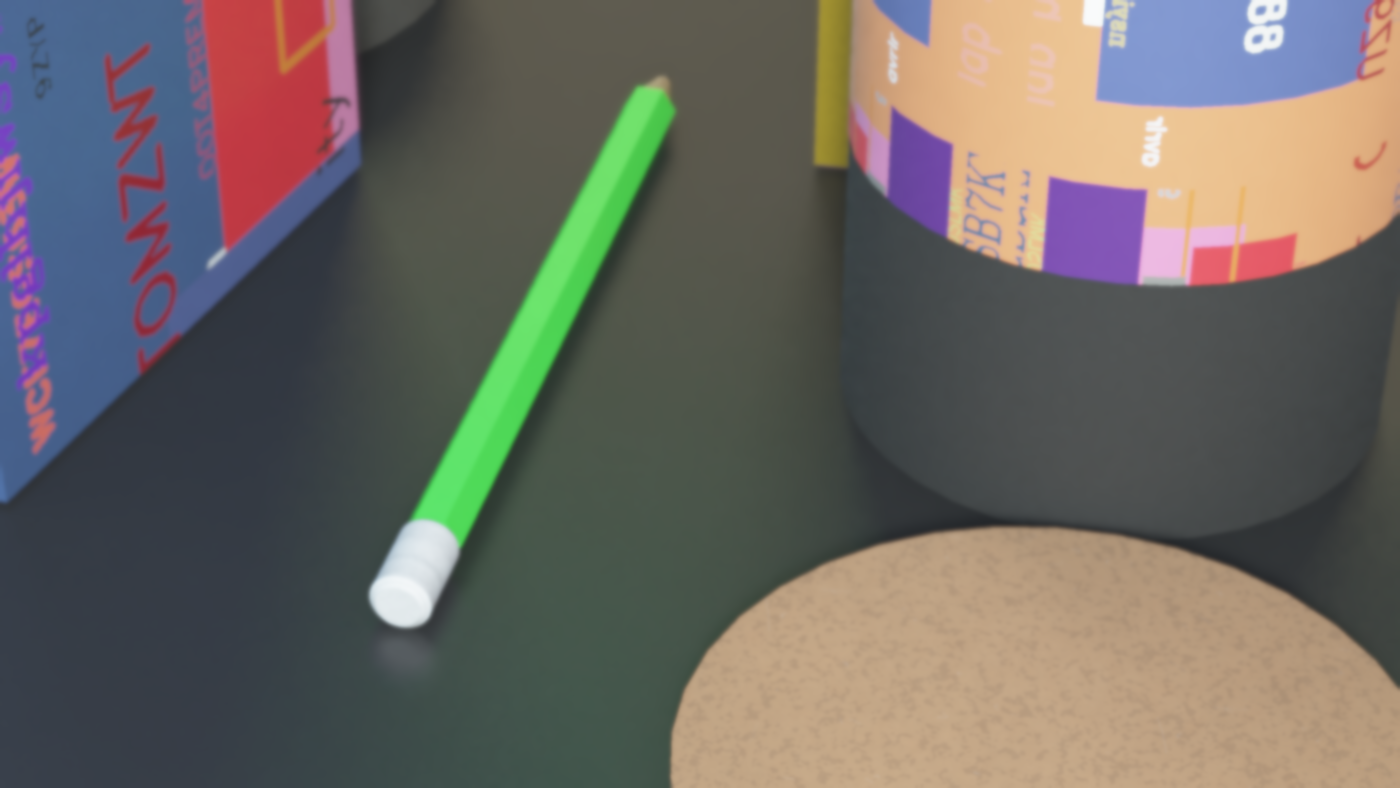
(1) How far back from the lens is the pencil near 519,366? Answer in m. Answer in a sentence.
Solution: That's 0.441 m.
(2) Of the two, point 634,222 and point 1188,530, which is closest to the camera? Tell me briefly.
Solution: Looks like point 1188,530.
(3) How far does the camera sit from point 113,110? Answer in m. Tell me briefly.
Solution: Roughly 0.427 m from the viewpoint.
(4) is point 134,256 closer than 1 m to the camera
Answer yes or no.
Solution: yes
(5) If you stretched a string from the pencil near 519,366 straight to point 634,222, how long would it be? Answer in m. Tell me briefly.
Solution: About 0.052 m.
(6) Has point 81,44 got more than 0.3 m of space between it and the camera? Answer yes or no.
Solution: yes
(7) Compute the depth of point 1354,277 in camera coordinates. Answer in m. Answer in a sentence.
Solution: Its depth is about 0.410 m.
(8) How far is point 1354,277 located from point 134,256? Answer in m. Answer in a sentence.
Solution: The distance is about 0.164 m.
